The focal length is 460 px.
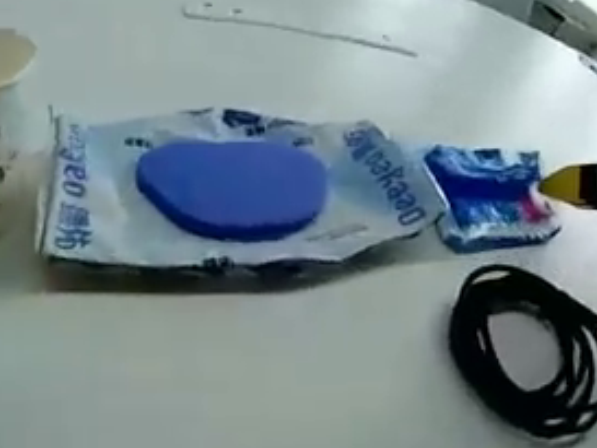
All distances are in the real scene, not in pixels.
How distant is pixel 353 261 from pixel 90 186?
0.14 m

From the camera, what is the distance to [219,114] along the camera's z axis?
28.6 centimetres

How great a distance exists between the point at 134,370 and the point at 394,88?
1.189 ft

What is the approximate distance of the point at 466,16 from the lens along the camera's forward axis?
0.90 m

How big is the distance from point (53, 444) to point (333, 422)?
11.1 centimetres

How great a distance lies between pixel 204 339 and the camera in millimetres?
185

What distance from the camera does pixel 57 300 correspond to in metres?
0.18

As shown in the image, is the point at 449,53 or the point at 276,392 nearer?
the point at 276,392

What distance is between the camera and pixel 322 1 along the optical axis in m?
0.59

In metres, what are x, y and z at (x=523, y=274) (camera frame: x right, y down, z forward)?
(0.133, 0.028, 0.251)

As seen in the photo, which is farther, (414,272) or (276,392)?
(414,272)

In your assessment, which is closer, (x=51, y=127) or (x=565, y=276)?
(x=51, y=127)

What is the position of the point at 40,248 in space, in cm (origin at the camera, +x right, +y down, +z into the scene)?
(-10.7, 0.7, 16.9)

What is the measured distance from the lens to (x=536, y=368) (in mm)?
224

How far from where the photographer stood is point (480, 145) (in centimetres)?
40.6

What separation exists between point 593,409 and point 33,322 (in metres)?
0.27

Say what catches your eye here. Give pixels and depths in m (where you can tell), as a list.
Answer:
- coiled black cable (541, 350)
- large wipes pack (239, 189): 0.240 m

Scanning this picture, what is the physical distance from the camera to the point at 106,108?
0.917 ft
